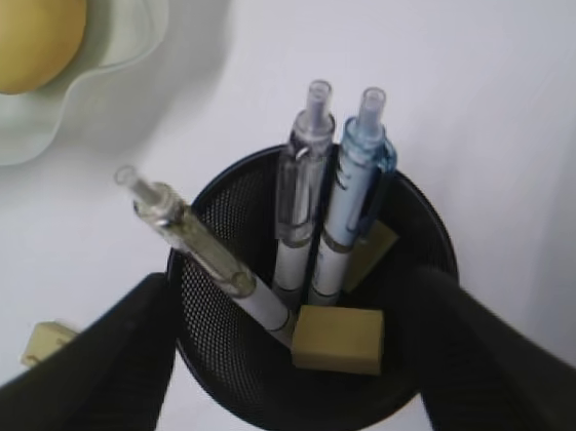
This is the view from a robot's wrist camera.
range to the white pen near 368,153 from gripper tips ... 44 mm
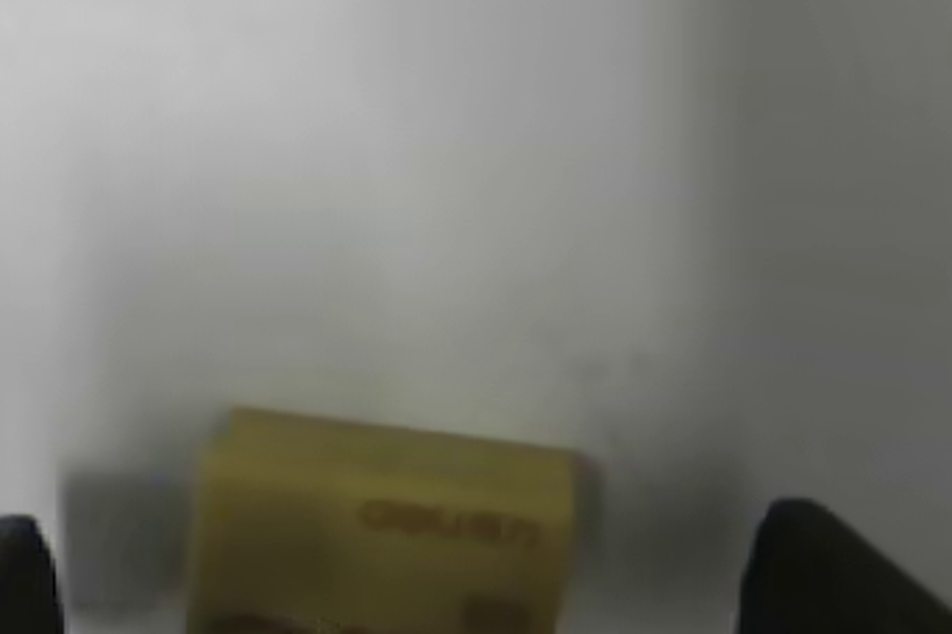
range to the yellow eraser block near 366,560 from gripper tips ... 14 mm
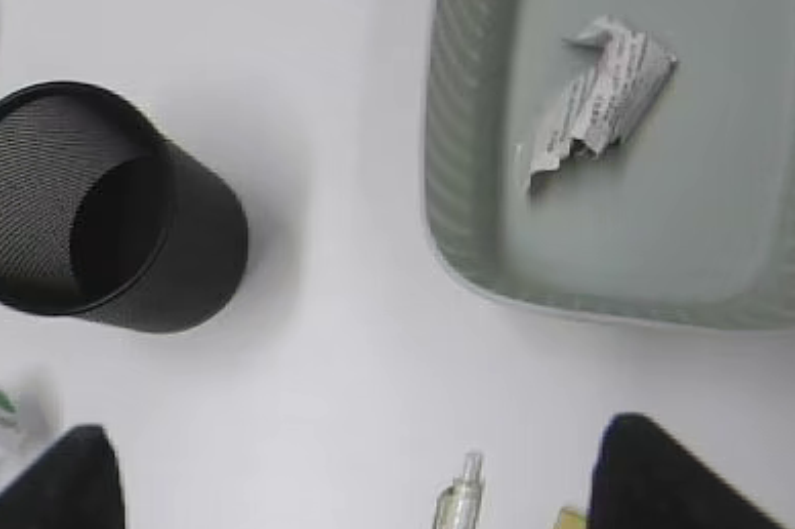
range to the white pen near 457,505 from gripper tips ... 285 mm
